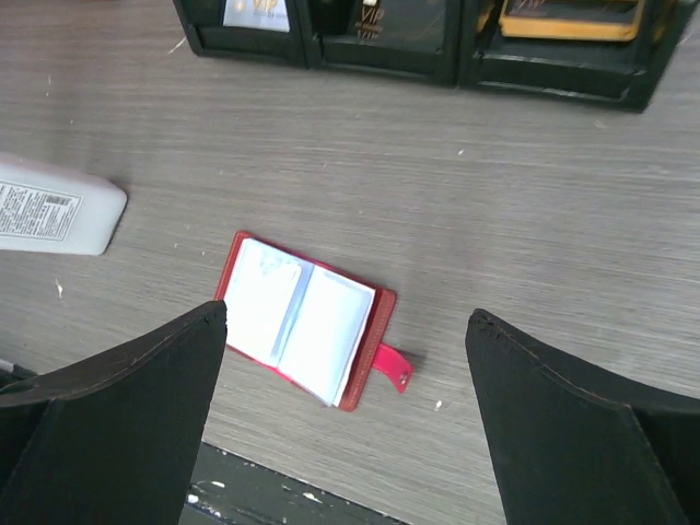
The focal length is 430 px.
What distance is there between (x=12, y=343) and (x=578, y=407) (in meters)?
0.607

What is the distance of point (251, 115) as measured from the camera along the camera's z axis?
0.392m

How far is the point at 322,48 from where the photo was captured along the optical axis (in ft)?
1.088

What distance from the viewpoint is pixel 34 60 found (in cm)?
49.9

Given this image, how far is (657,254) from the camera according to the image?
0.278 metres

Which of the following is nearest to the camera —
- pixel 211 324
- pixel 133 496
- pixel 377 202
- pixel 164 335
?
pixel 133 496

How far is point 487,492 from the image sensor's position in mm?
309

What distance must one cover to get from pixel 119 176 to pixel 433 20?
34.1cm

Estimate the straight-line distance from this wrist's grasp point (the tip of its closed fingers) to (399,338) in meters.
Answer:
0.195

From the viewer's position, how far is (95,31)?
0.468 m

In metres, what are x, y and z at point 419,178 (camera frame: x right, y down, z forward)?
(0.053, -0.065, 0.335)

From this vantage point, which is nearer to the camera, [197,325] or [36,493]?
[36,493]

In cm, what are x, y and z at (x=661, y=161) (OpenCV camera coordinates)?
(20.5, -6.7, 28.0)

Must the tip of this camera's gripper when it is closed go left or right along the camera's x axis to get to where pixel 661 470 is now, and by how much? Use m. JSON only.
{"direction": "right", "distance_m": 0.045}

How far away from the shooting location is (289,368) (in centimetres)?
35.5

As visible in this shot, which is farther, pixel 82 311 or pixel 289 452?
pixel 82 311

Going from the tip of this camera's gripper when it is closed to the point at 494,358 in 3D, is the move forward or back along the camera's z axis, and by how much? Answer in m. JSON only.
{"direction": "back", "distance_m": 0.030}

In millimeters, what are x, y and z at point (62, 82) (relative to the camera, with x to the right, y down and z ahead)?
(-328, -204, 481)

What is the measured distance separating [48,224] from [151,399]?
1.208ft

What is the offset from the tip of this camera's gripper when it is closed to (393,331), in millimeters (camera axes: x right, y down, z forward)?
(36, 37, 189)

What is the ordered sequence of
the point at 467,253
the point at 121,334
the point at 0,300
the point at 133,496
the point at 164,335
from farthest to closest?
the point at 0,300 > the point at 121,334 > the point at 467,253 > the point at 164,335 > the point at 133,496

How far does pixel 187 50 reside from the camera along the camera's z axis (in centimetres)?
42.2

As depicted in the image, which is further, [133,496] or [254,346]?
[254,346]

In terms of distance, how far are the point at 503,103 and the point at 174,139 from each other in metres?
0.307

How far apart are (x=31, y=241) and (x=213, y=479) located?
0.880 ft

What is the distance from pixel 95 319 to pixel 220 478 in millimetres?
212

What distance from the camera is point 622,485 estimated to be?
65mm
